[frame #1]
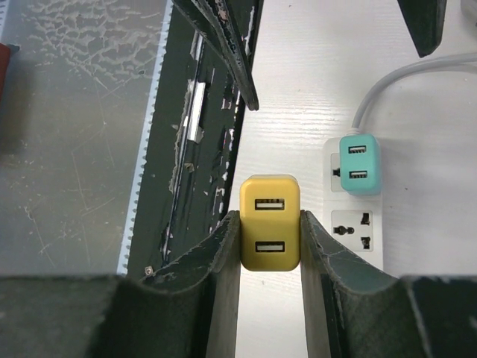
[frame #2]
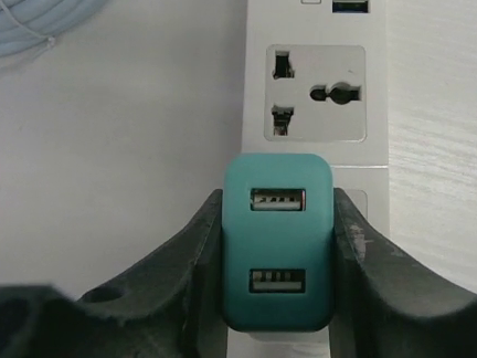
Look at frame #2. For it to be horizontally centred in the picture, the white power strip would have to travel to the left.
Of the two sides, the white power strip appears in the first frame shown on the right.
